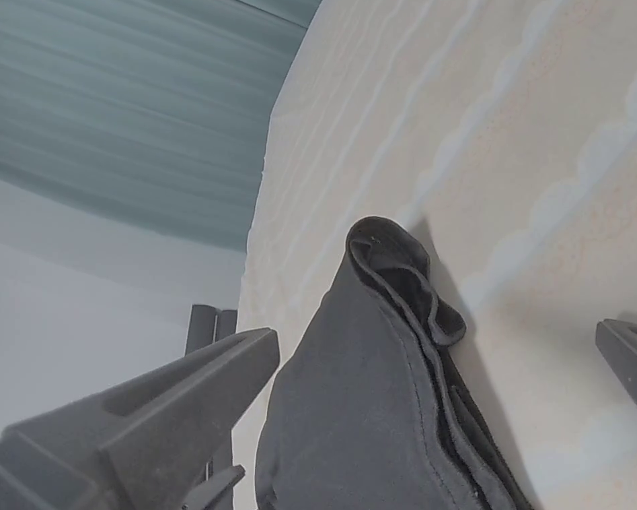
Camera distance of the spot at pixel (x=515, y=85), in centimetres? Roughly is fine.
about 13 centimetres
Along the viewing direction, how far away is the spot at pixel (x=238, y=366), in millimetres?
about 91 millimetres
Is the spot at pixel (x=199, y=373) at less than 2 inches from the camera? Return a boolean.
false
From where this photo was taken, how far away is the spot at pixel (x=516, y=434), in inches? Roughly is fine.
about 4 inches
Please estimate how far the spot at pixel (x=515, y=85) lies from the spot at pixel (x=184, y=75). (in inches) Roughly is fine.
about 71 inches
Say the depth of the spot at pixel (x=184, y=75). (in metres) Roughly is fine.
about 1.58 metres
